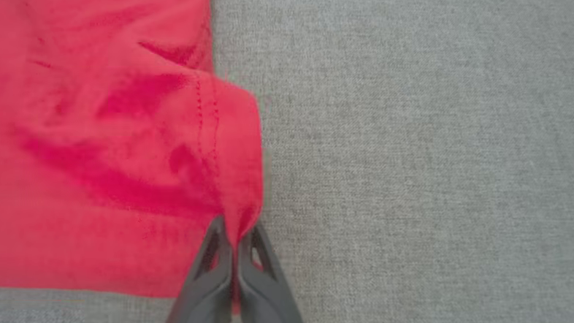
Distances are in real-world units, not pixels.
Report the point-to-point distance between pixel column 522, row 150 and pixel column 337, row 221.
Around 0.089m.

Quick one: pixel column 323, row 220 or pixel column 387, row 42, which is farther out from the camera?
Pixel column 387, row 42, I'd say.

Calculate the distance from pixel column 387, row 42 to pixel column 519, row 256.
About 0.109m, straight-line.

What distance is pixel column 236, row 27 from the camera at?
Depth: 0.177m.

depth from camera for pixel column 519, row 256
It's roughly 0.144m from the lens.

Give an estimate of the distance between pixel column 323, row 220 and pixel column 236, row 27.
It's about 0.103m.

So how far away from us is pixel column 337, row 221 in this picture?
Around 0.141m.

